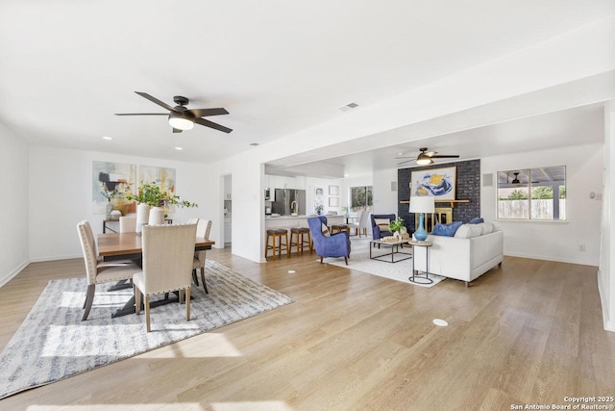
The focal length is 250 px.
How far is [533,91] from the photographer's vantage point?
2.03m

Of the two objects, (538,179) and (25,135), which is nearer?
(25,135)

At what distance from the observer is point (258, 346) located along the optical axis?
215 cm

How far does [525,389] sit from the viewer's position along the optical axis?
1.62m

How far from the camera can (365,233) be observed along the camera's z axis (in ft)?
30.3

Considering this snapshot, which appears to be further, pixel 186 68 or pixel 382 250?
pixel 382 250

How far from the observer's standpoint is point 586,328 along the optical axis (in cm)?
238

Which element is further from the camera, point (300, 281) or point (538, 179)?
point (538, 179)

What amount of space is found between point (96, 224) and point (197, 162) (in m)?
2.78

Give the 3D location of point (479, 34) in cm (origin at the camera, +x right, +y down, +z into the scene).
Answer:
(130, -130, 187)

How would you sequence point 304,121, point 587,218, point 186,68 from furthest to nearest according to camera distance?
point 587,218 > point 304,121 > point 186,68

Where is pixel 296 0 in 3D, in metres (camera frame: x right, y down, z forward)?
(-0.07, -1.31, 1.58)

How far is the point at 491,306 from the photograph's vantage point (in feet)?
9.62

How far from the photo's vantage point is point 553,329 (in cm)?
238

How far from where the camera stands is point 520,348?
2.07 meters

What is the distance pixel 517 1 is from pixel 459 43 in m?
0.41

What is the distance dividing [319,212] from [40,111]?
7002 mm

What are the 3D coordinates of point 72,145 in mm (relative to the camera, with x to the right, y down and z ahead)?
(-4962, -1258, 5223)

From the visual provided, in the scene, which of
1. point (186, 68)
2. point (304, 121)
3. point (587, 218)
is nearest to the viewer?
point (186, 68)

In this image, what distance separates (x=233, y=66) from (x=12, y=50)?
5.80 feet

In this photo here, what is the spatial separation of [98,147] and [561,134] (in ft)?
29.6

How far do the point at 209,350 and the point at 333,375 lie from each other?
106 cm

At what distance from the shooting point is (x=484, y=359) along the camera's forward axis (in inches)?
76.2
